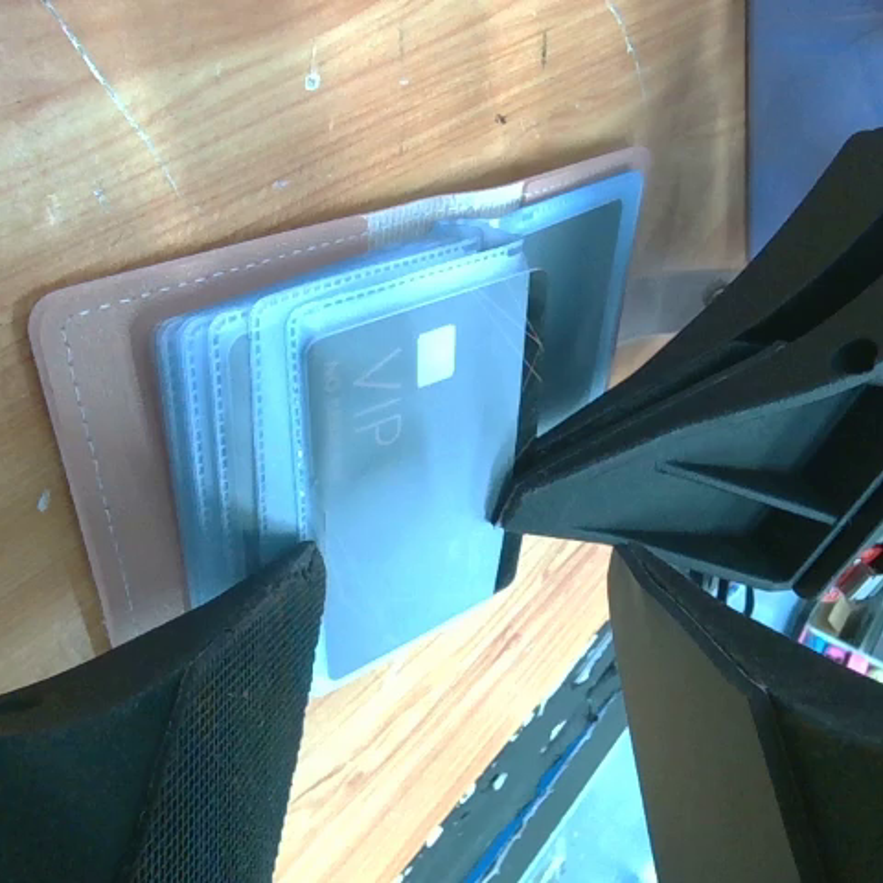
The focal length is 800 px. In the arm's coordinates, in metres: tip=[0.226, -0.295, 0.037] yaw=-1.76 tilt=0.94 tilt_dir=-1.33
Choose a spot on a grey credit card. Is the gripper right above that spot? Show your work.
Grey credit card: pixel (405, 458)
Spot straight below the gripper: (387, 511)
Offset right in the image ≈ 0.004 m
Offset up in the image ≈ 0.011 m
Image right, in the arm's axes = (cos(yaw), sin(yaw)) = (cos(-1.76), sin(-1.76)) = (-0.188, -0.982)
Image up, in the arm's axes = (-sin(yaw), cos(yaw)) = (0.982, -0.188)
Move = offset right · image right + offset up · image up = 0.004 · (-0.188, -0.982) + 0.011 · (0.982, -0.188) = (0.010, -0.006) m
Target = tip + move = (0.226, -0.295) + (0.010, -0.006) = (0.236, -0.301) m
Distance to move = √(0.010² + (-0.006)²) = 0.012 m
Lined up (within 0.02 m)? 0.012 < 0.02, so yes
